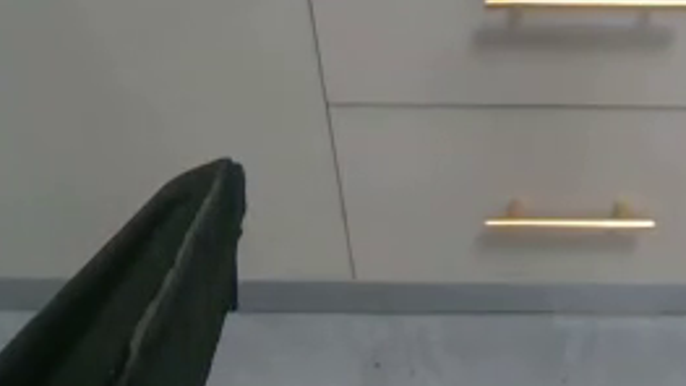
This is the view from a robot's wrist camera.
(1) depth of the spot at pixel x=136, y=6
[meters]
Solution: Looks like 0.703 meters.
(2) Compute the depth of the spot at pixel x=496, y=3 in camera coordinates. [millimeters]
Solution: It's about 647 millimeters away.
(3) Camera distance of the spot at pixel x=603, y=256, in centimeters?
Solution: Roughly 86.0 centimeters from the viewpoint.
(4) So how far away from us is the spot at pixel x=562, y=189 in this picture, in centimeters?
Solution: I'd say 79.1 centimeters.
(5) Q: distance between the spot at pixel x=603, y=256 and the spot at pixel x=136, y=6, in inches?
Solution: Somewhere around 19.8 inches.
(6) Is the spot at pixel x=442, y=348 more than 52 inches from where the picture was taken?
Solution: no
